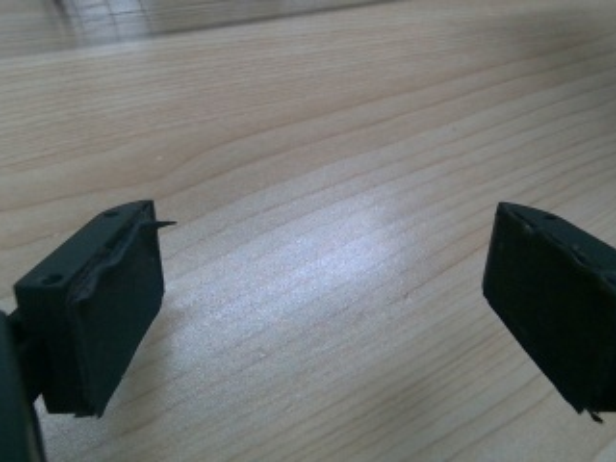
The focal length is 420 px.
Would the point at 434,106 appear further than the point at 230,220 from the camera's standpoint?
Yes

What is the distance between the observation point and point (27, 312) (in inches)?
2.53

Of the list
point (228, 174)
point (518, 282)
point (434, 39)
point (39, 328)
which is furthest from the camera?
point (434, 39)

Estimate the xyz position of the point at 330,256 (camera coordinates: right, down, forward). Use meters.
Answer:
(0.007, 0.008, 0.136)

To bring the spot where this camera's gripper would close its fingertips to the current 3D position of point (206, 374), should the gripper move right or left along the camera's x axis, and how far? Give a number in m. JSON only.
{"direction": "left", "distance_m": 0.029}

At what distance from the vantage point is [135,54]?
0.16 metres

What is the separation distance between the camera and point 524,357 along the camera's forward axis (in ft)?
0.44

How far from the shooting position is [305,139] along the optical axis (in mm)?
159

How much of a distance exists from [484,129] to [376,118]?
0.166 ft

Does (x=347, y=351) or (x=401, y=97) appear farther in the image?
(x=401, y=97)

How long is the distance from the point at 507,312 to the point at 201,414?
0.258ft

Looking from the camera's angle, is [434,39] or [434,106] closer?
[434,106]

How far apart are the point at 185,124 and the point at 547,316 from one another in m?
0.13

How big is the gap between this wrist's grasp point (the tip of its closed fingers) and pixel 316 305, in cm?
3.3

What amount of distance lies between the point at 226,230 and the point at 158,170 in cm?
3.1

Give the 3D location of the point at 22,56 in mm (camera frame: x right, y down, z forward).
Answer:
(-104, -63, 148)

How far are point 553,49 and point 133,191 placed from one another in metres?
0.23

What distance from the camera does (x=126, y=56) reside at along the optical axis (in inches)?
6.25

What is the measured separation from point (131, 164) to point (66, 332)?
0.08 m

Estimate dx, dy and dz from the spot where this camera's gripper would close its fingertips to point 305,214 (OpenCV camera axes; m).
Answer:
(-0.003, -0.001, 0.034)

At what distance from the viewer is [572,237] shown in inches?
3.22

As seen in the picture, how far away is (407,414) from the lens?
0.384 ft

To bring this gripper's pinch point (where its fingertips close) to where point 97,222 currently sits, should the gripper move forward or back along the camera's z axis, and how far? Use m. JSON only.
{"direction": "back", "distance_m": 0.024}

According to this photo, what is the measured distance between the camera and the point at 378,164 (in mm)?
161

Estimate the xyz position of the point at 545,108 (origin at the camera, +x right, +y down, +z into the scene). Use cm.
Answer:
(11.5, -5.9, 20.3)

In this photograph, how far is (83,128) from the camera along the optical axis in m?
0.14

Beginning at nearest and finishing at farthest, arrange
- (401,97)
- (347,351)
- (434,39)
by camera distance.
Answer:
(347,351), (401,97), (434,39)
